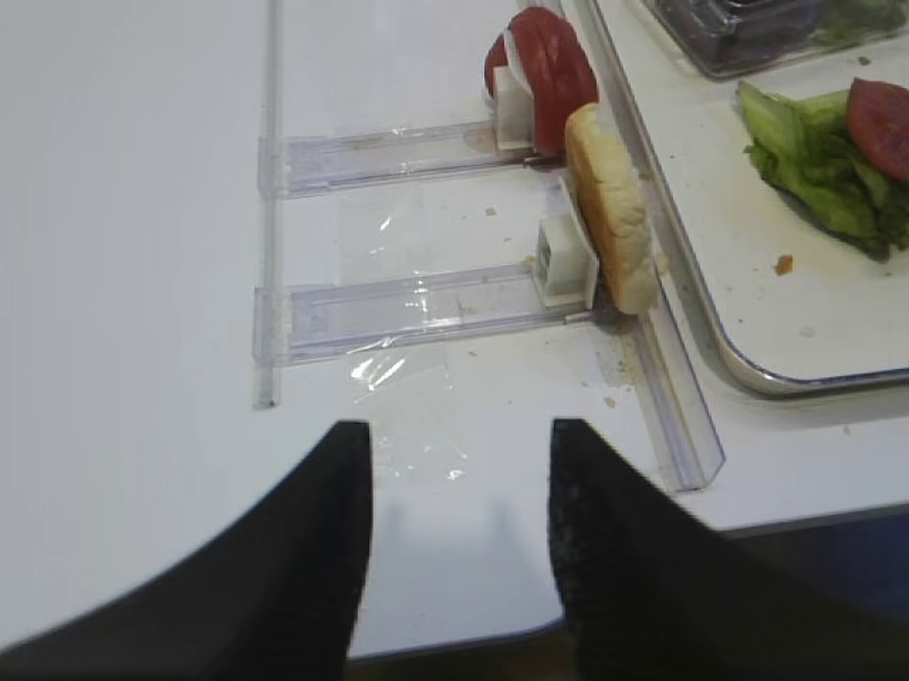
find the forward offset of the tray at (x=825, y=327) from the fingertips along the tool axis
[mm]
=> About 198 millimeters, forward only.
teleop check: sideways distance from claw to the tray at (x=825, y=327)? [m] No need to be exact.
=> Probably 0.17 meters right.
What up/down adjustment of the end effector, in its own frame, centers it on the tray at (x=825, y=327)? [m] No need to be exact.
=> Move 0.06 meters down.
